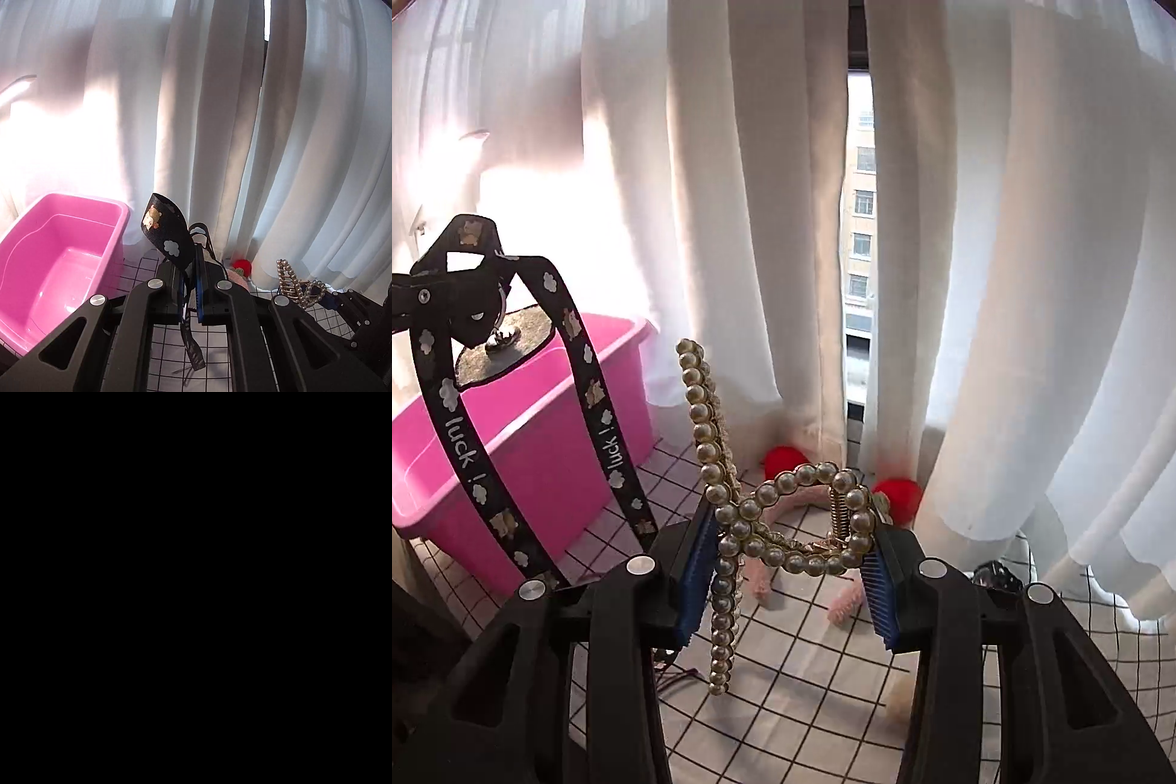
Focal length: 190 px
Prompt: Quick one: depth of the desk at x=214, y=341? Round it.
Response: 13 inches

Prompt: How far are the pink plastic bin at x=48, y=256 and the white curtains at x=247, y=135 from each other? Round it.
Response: 22 inches

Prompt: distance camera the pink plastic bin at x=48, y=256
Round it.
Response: 14 inches

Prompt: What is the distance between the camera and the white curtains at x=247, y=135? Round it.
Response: 12 inches

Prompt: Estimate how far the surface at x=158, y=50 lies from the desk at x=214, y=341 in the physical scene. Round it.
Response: 23 inches

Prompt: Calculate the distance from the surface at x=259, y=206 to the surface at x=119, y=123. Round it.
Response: 13 inches

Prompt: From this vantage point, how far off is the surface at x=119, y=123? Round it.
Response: 11 inches

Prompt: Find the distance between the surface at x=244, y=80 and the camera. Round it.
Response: 11 inches

